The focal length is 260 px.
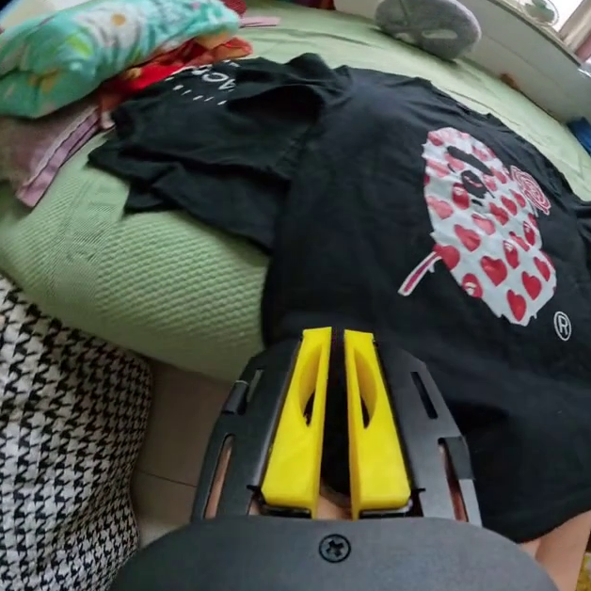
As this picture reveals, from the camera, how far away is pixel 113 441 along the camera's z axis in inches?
14.96

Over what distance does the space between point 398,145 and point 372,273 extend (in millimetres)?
206

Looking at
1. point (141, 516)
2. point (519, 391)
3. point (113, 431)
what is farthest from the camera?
point (141, 516)

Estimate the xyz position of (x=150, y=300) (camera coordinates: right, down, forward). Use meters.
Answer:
(-0.144, 0.000, 0.244)

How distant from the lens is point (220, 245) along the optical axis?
255 millimetres

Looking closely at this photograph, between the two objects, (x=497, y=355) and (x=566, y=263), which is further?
(x=566, y=263)

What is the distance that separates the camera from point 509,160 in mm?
384

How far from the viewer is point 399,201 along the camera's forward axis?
0.289 m

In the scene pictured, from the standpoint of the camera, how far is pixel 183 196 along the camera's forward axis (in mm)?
269

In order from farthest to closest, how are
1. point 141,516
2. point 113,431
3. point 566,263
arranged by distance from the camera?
point 141,516
point 113,431
point 566,263

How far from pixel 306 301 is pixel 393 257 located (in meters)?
0.106

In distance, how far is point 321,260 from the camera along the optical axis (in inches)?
9.91

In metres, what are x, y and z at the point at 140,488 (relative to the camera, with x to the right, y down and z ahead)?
(-0.433, 0.468, 0.509)

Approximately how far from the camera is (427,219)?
0.938ft

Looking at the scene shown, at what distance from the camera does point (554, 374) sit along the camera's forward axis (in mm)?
225

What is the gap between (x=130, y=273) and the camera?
24.4 centimetres

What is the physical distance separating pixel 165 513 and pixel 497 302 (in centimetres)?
83.4

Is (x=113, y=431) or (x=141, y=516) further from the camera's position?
(x=141, y=516)

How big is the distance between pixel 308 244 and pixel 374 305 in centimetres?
8.6

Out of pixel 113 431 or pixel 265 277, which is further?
pixel 113 431

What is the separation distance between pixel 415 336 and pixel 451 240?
0.133 metres

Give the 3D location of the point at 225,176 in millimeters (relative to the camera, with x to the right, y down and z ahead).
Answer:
(-81, -135, 285)

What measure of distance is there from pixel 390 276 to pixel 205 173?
0.234 metres
